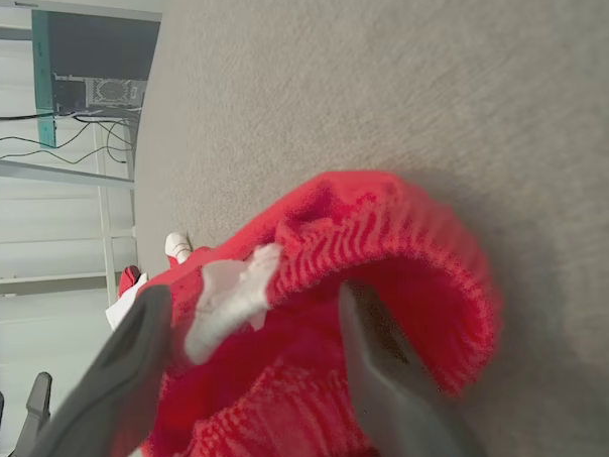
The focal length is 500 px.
Pixel column 437, row 224 is how far from the camera, in cm? Tell me briefly. -> About 9.5 centimetres from the camera.
Distance of the bunched waistband near column 372, row 242 from the lens, in cm? Tell me briefly. -> It's roughly 9.4 centimetres from the lens.
How far is it from pixel column 573, row 427 over to the bunched waistband near column 372, row 242, in cm? Tell me briefly. -> The distance is about 4.7 centimetres.
Who's farther from the camera here, pixel column 350, row 82 or pixel column 469, row 305? Tell me briefly. -> Pixel column 350, row 82 is more distant.
Could you estimate how far pixel column 605, row 389 is from the camera, in cm? Tell me briefly. -> It's 8.7 centimetres away.
How far is pixel column 437, row 224 away from pixel column 607, row 1, in cm? Tell me briefly. -> Roughly 4.4 centimetres.
how far away is pixel column 607, row 1 from the camera in this shot
Give it in cm. Tell me briefly. -> 8.1 centimetres or so.
What depth would a depth sensor at the camera report for pixel column 573, row 427, in cm? Tell me briefly. -> 9.2 centimetres.
